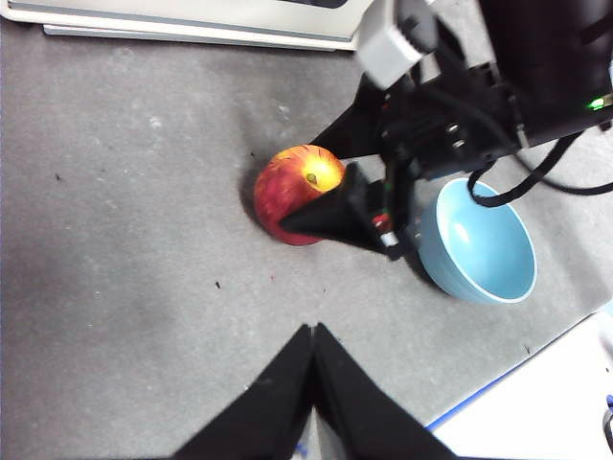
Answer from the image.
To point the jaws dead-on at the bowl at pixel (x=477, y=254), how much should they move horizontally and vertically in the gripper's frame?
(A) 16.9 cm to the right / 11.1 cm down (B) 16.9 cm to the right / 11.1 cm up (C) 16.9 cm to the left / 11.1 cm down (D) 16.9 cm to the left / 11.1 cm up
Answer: (A) 16.9 cm to the right / 11.1 cm down
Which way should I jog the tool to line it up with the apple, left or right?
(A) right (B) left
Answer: (B) left
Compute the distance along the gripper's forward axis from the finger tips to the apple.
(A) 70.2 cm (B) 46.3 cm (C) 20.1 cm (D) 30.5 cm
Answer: (C) 20.1 cm
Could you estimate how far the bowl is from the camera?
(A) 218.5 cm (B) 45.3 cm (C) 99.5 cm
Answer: (B) 45.3 cm
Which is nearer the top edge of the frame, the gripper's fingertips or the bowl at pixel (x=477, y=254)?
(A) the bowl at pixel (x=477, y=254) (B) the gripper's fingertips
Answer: (A) the bowl at pixel (x=477, y=254)
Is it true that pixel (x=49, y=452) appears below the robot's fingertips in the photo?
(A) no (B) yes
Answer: (B) yes
